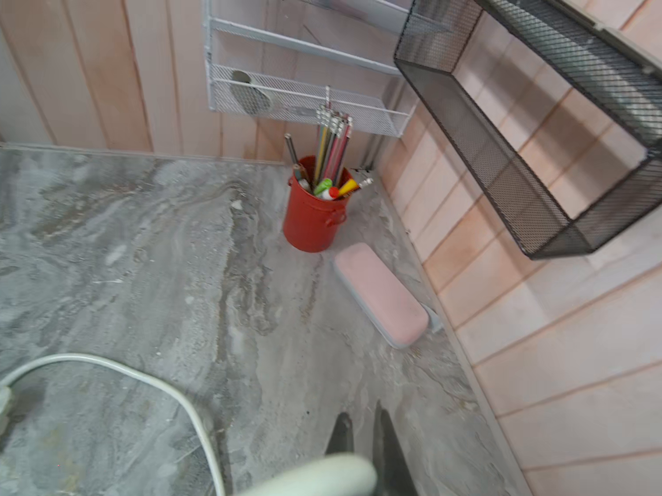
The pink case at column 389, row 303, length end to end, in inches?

Roughly 6.8 inches.

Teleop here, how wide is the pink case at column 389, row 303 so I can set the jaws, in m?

Roughly 0.071 meters.

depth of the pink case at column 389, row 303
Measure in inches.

Roughly 17.7 inches.

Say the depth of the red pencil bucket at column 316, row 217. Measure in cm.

Roughly 43.9 centimeters.

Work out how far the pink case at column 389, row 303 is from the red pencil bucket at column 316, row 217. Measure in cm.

Roughly 16.3 centimeters.

